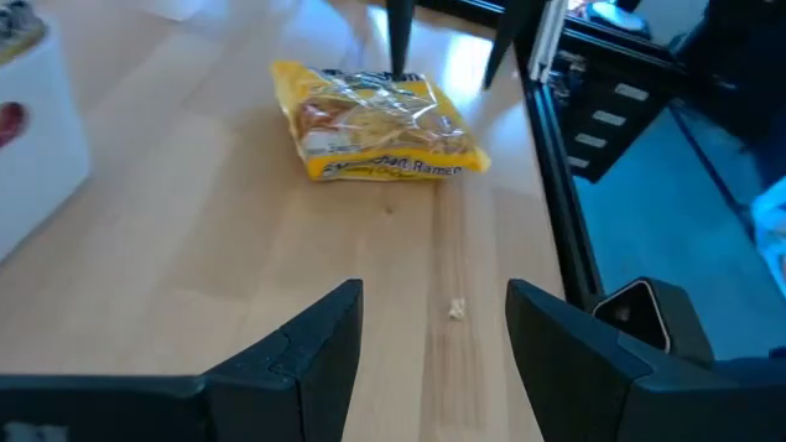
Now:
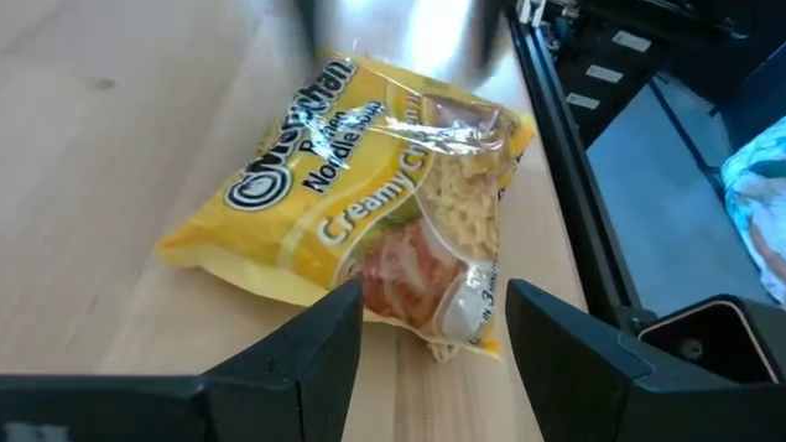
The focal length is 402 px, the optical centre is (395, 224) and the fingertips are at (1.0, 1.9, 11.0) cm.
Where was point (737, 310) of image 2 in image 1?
[648, 286]
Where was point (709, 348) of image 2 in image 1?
[634, 315]
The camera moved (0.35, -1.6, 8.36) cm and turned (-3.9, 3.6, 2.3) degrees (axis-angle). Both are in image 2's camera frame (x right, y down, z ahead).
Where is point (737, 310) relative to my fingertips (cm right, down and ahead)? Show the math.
Same point in image 1: (648, 286)
Lens distortion: small
Without the rotation = (648, 286) rotated by (3.9, -3.6, -2.3) degrees = (614, 247)
Parallax in x = 614 - 737 = -123 px
Pixels from centre = 614 - 395 = 219 px
Depth = (focal length × move right - pixels from centre × move ahead) / parallax = (402 × 0.35 - 219 × 8.36) / (-123) = (140.7 - 1830.84) / (-123) = -1690.14 / (-123) = 13.7 cm
Right of the camera ≈ 11.8 cm
Down from the camera ≈ 3.0 cm
Offset = (right, down, depth) - fingertips = (11.8, 3.0, 13.7) - (1.0, 1.9, 11.0) = (10.8, 1.1, 2.7) cm
Would the fingertips close on that exact spot? no
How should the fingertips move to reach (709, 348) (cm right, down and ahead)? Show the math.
Same point in image 1: (634, 315)
Lens distortion: small
Without the rotation = (634, 315) rotated by (3.9, -3.6, -2.3) degrees = (601, 275)
Parallax in x = 601 - 709 = -108 px
Pixels from centre = 601 - 395 = 206 px
Depth = (focal length × move right - pixels from centre × move ahead) / parallax = (402 × 0.35 - 206 × 8.36) / (-108) = (140.7 - 1722.16) / (-108) = -1581.46 / (-108) = 14.6 cm
Right of the camera ≈ 11.6 cm
Down from the camera ≈ 4.6 cm
Offset = (right, down, depth) - fingertips = (11.6, 4.6, 14.6) - (1.0, 1.9, 11.0) = (10.6, 2.7, 3.6) cm
Would the fingertips close on that exact spot? no
